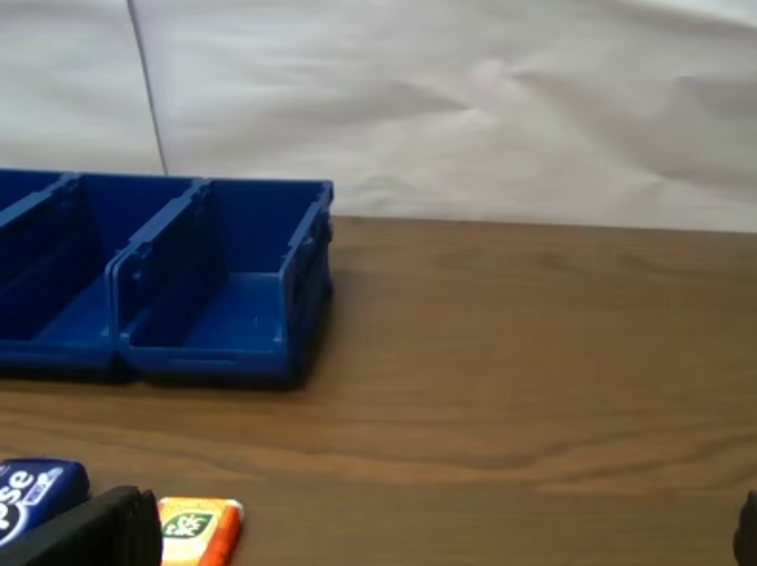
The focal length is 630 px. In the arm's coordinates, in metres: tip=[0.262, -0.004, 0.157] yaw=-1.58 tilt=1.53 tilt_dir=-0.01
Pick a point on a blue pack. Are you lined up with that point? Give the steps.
Blue pack: at (35, 488)
Spot straight below the gripper: below the image
Error right in the image ≈ -0.185 m
Error up in the image ≈ 0.121 m
Image right, in the arm's axes = (cos(yaw), sin(yaw)) = (cos(-1.58), sin(-1.58)) = (-0.009, -1.000)
Image up, in the arm's axes = (-sin(yaw), cos(yaw)) = (1.000, -0.009)
Move = error right * image right + error up * image up = -0.185 * (-0.009, -1.000) + 0.121 * (1.000, -0.009) = (0.123, 0.184) m
Target = tip + move = (0.262, -0.004) + (0.123, 0.184) = (0.385, 0.180) m
Length of the move = sqrt(0.123^2 + 0.184^2) = 0.221 m
Lined up (within 0.02 m)? 0.221 >= 0.02, so no
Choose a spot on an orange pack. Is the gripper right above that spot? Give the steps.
Orange pack: at (201, 519)
Spot straight below the gripper: below the image
Error right in the image ≈ -0.110 m
Error up in the image ≈ 0.116 m
Image right, in the arm's axes = (cos(yaw), sin(yaw)) = (cos(-1.58), sin(-1.58)) = (-0.009, -1.000)
Image up, in the arm's axes = (-sin(yaw), cos(yaw)) = (1.000, -0.009)
Move = error right * image right + error up * image up = -0.110 * (-0.009, -1.000) + 0.116 * (1.000, -0.009) = (0.117, 0.109) m
Target = tip + move = (0.262, -0.004) + (0.117, 0.109) = (0.379, 0.105) m
Length of the move = sqrt(0.117^2 + 0.109^2) = 0.160 m
Lined up (within 0.02 m)? 0.160 >= 0.02, so no
